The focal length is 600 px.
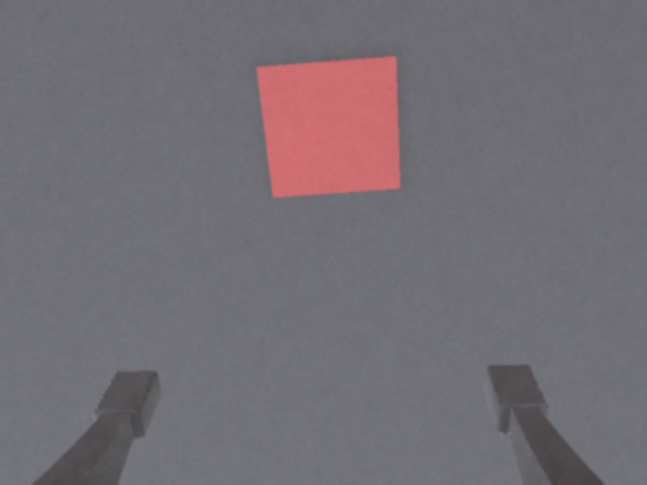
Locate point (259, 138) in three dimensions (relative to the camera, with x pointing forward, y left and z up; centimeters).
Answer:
(34.0, 3.6, 5.9)

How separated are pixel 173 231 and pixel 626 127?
26.9 cm

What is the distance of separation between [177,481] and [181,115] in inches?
10.97

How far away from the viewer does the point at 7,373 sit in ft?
1.353

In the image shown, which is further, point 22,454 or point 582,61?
point 22,454

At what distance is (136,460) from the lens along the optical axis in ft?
1.459

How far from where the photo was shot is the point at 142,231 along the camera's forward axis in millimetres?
365

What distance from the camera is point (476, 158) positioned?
34.3 cm

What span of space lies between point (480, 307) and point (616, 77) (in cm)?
15.7

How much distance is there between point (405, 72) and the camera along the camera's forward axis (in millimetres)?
323

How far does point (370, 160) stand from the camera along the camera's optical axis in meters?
0.343

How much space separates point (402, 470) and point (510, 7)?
0.325 metres

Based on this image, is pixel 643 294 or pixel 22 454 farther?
pixel 22 454

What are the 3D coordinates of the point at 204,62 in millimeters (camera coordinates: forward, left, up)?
(323, 64, 96)

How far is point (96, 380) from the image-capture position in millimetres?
414

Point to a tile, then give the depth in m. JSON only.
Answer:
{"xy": [330, 125], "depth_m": 0.334}

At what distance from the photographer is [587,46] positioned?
1.037ft

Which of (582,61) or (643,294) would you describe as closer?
(582,61)
